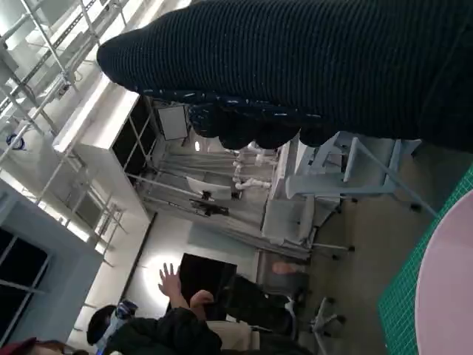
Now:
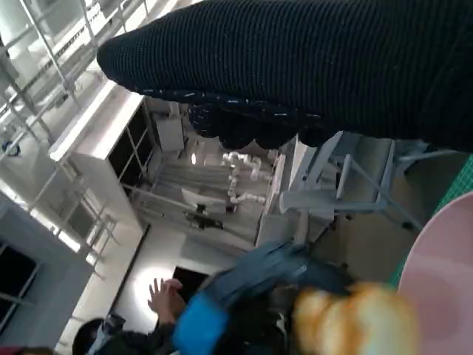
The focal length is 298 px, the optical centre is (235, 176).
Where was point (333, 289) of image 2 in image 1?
moved
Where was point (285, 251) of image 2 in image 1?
moved
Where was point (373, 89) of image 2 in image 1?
on the gripper
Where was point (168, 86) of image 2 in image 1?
on the gripper
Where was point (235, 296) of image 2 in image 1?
moved
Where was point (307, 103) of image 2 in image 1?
on the gripper
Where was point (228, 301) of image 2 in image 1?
moved
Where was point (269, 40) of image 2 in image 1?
moved
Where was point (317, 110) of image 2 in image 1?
on the gripper
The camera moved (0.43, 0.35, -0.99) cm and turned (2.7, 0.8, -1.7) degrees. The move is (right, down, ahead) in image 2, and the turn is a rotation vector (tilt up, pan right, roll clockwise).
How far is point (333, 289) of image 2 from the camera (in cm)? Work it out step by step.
Match in image 1: it moved, so can't triangulate
Depth by eye ~ 17.0 cm
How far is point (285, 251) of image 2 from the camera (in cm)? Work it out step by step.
Match in image 1: it moved, so can't triangulate
Depth by eye ~ 18.4 cm
